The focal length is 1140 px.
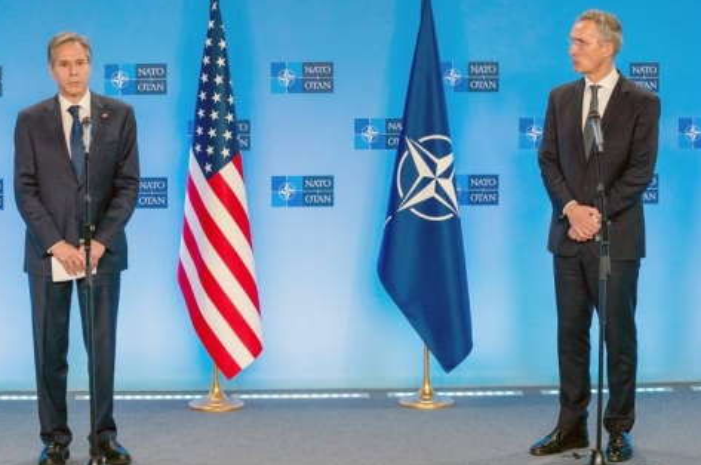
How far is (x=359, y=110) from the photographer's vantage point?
6550 mm

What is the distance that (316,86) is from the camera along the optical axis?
6.53m

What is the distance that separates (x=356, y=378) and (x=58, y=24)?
267 cm

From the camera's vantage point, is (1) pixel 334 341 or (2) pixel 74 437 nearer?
(2) pixel 74 437

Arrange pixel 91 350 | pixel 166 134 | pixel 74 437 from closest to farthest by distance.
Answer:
pixel 91 350, pixel 74 437, pixel 166 134

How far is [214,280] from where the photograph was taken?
6085mm

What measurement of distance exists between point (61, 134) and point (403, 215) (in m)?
2.06

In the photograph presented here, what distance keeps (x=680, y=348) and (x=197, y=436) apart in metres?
2.99

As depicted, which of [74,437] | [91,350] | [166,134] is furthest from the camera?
[166,134]

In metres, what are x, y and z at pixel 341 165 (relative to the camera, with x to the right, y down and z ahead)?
(-0.05, -0.39, 6.57)

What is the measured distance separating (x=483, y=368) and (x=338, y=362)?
0.85 metres

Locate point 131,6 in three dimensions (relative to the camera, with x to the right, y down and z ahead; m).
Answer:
(-1.25, -1.29, 6.44)

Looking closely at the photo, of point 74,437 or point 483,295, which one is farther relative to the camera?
point 483,295

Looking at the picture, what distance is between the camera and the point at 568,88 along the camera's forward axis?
16.7ft

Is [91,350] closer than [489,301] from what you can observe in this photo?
Yes

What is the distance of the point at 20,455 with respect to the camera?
5100 millimetres

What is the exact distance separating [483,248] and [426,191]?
26.7 inches

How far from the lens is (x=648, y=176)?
16.1 ft

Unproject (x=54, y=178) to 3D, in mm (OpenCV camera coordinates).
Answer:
(-1261, -230, 4814)

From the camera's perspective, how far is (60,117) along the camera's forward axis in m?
4.84

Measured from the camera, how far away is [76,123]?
15.8 feet

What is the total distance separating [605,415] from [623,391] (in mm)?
190

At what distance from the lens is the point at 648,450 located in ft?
17.0
